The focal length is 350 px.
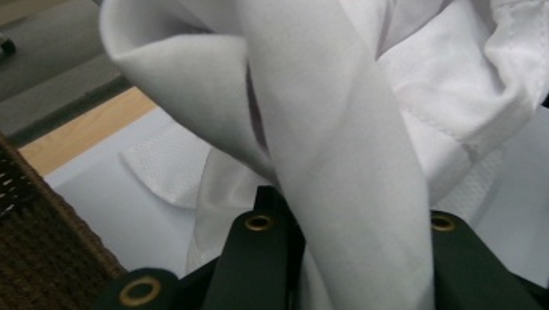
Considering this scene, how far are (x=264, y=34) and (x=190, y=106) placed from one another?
0.023 metres

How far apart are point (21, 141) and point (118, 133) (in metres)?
1.063

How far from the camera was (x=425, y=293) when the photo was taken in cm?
6.3

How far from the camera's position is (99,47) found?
1.636 meters

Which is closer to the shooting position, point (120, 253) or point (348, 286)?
point (348, 286)

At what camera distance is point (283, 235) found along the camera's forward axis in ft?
0.246

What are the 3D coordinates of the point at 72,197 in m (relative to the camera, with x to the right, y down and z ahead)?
(-0.226, 0.047, 0.401)

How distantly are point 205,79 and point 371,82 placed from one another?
3.2 centimetres

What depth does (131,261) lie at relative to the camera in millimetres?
352

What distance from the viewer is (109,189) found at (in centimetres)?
40.7

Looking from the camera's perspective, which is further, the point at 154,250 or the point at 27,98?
the point at 27,98

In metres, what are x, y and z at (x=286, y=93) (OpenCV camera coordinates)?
(0.002, -0.011, 0.061)

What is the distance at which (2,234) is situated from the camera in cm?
37.1

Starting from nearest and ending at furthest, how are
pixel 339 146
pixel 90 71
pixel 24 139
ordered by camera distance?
pixel 339 146
pixel 24 139
pixel 90 71

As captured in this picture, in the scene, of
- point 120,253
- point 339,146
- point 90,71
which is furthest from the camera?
point 90,71

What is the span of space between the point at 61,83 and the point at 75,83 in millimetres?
58

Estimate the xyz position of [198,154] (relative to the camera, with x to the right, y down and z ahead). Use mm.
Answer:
(-93, -1, 435)

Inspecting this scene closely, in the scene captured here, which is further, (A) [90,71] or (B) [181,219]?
(A) [90,71]

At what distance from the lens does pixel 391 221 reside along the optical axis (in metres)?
0.061

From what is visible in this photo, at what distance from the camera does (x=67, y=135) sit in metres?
0.489

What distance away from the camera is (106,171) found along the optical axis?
1.390 ft

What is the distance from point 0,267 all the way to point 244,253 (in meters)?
0.389

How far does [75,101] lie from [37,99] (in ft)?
0.493
